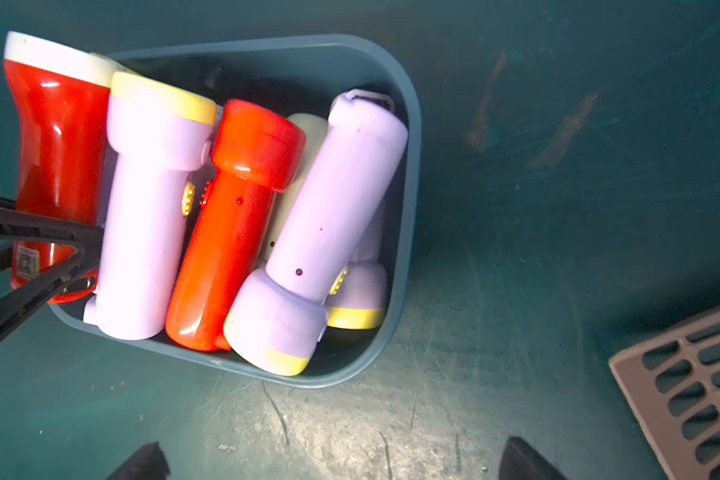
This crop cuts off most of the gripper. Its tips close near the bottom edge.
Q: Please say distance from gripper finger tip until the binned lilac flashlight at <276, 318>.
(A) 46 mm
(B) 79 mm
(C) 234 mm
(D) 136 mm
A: B
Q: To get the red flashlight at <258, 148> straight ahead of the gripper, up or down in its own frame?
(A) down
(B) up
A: B
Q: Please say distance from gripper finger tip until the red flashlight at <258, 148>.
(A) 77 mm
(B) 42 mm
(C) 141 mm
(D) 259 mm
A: C
